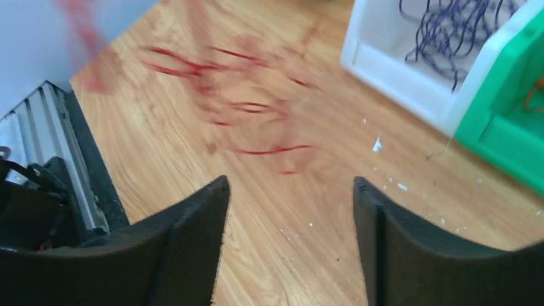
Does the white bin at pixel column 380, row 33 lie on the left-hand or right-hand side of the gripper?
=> right
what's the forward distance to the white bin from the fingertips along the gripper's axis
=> approx. 178mm
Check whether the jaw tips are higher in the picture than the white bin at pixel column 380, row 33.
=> no
